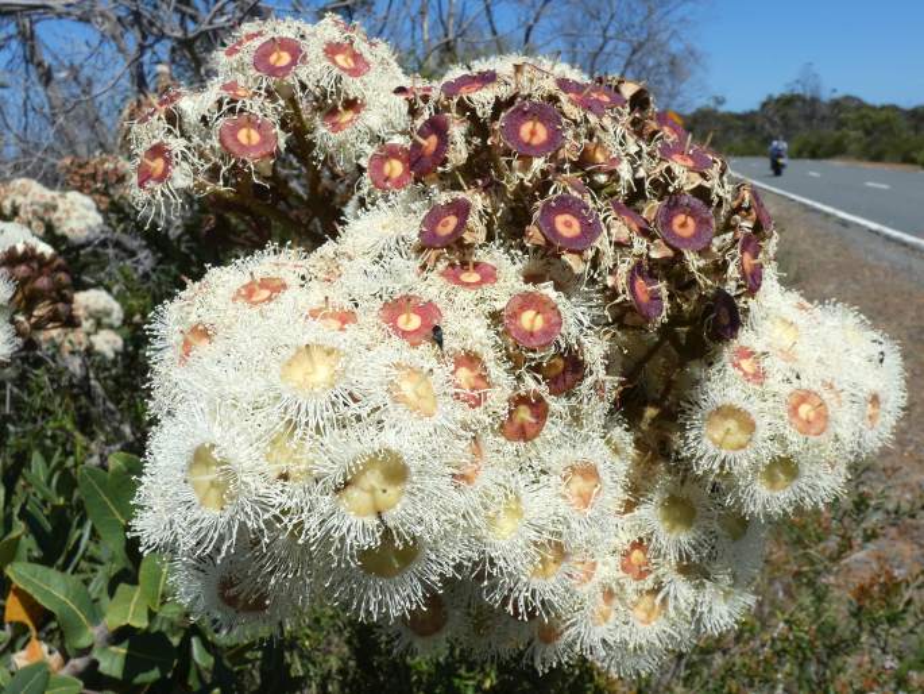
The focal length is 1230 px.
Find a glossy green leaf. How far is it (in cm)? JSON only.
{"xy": [107, 505], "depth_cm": 47.7}
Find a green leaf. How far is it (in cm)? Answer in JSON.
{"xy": [60, 600], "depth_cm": 45.5}
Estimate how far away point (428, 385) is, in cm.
36.1
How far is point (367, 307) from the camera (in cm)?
37.8
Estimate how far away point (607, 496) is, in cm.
42.0
